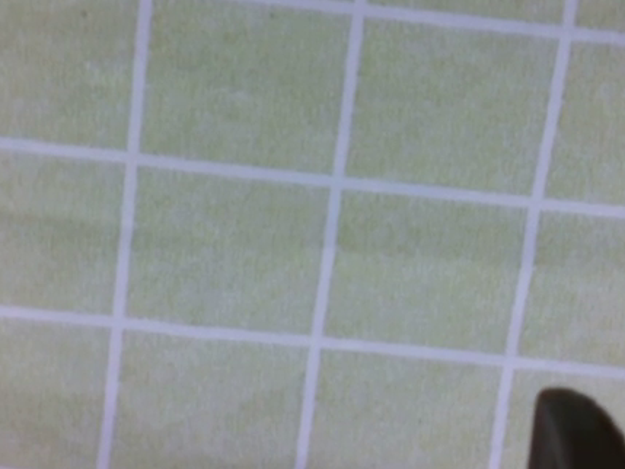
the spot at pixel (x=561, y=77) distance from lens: 20.9 cm
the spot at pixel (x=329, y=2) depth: 20.2 cm
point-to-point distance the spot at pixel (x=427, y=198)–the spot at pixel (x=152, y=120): 6.8 cm
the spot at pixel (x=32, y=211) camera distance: 20.6 cm
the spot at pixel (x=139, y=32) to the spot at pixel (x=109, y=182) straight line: 3.5 cm
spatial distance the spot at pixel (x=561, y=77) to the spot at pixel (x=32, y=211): 12.8 cm
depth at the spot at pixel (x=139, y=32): 20.0 cm
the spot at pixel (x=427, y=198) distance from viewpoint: 21.2 cm
